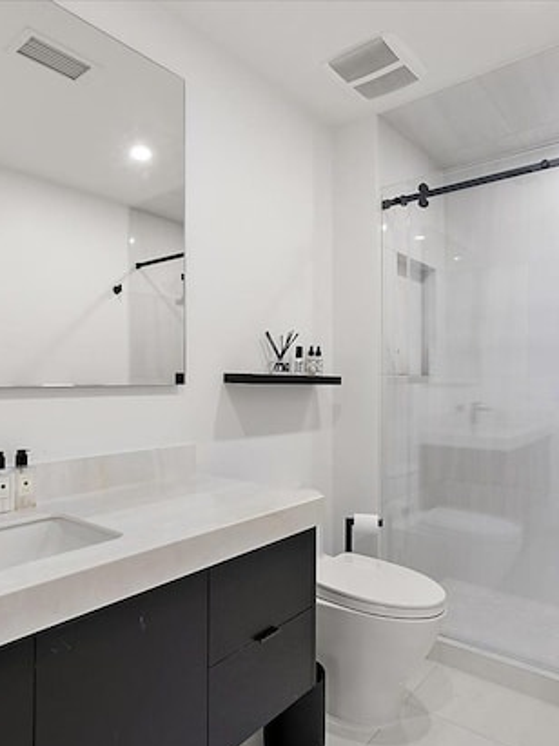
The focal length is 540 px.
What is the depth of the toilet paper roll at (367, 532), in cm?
218.0
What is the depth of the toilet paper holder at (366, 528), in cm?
219.9
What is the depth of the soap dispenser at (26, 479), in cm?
132.8
